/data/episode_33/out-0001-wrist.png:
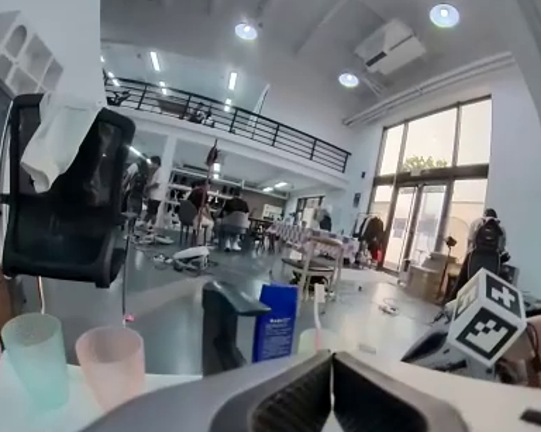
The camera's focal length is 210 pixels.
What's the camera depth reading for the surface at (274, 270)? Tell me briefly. Roughly 311 cm from the viewpoint.
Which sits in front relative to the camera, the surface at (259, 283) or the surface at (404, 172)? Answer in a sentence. The surface at (259, 283) is nearer the lens.
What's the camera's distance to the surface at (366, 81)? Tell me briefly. Roughly 481 cm.
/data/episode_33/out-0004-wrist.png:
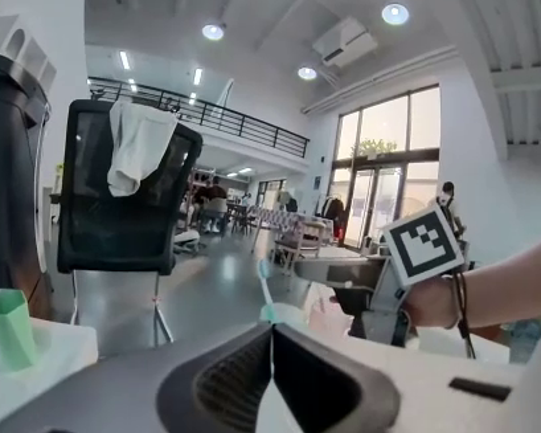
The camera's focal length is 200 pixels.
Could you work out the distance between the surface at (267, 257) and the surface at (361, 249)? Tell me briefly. Around 254 cm.
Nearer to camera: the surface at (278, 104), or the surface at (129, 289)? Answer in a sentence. The surface at (129, 289) is closer to the camera.
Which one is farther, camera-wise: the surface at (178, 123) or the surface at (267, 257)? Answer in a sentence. It's the surface at (267, 257).
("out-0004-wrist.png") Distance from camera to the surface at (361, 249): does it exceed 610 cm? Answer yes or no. No.
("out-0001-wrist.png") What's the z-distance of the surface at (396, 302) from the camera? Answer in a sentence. It's 230 cm away.
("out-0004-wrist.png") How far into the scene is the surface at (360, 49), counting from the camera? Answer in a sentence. I'd say 380 cm.
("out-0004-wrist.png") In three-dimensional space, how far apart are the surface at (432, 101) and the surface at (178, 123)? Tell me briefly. roughly 543 cm
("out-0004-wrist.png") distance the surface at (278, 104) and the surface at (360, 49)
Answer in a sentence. That's roughly 295 cm.
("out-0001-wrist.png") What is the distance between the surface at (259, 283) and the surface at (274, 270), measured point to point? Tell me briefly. About 69 cm apart.
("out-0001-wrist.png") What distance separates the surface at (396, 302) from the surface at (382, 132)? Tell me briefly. About 504 cm.
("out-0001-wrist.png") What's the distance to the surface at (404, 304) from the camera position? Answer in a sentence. It's roughly 227 cm from the lens.
